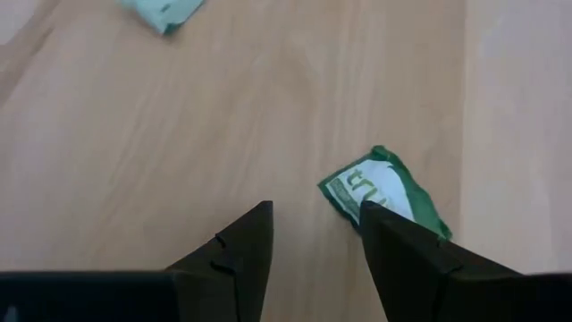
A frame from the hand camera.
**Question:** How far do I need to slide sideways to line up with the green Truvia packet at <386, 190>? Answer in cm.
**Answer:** right: 2.9 centimeters

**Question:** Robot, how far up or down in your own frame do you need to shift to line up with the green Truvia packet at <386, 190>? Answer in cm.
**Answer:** up: 0.5 centimeters

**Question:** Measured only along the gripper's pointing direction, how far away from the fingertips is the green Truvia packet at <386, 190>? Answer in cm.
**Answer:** 0.9 centimeters

